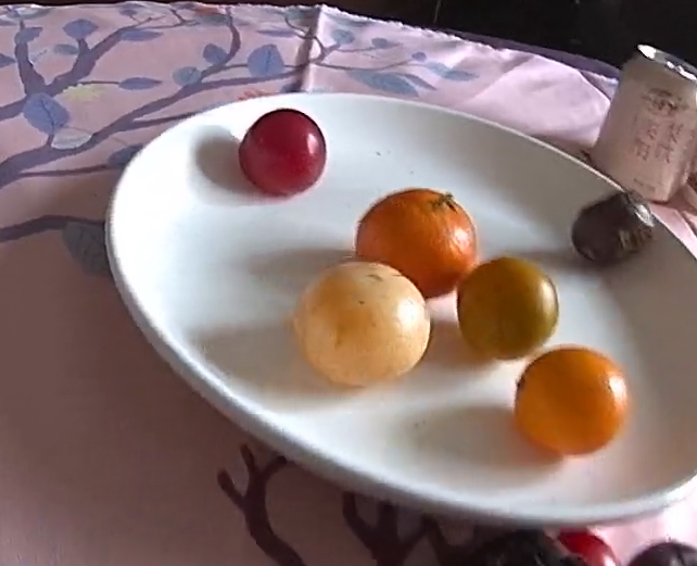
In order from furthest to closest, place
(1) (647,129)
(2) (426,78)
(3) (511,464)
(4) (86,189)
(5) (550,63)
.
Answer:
(5) (550,63) → (2) (426,78) → (1) (647,129) → (4) (86,189) → (3) (511,464)

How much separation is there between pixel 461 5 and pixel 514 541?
3.453ft

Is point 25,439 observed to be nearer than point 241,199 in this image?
Yes

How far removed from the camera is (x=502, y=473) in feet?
0.647

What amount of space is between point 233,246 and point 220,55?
223 mm

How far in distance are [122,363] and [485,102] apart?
1.135 ft

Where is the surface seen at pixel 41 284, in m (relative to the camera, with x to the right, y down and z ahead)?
(-0.113, -0.002, 0.231)

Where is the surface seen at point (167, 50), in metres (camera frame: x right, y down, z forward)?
(-0.119, -0.162, 0.428)

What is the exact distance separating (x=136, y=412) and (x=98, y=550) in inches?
1.93

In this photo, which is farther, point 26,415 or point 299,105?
point 299,105

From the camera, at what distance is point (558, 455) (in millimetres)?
209

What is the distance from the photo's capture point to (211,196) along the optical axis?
0.916 feet

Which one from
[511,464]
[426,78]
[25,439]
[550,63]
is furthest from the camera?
[550,63]

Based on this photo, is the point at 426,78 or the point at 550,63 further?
the point at 550,63

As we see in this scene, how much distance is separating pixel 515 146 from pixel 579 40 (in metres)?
0.917

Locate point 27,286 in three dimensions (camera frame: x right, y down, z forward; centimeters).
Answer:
(-11.8, -0.1, 22.8)

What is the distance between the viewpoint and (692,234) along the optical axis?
0.382m

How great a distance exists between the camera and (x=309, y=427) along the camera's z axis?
0.196m

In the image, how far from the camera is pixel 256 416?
0.518 feet

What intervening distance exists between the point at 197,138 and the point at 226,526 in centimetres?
17.6

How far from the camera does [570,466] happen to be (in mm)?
206

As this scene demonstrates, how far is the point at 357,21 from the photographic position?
1.815 ft

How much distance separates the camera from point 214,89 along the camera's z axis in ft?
1.286
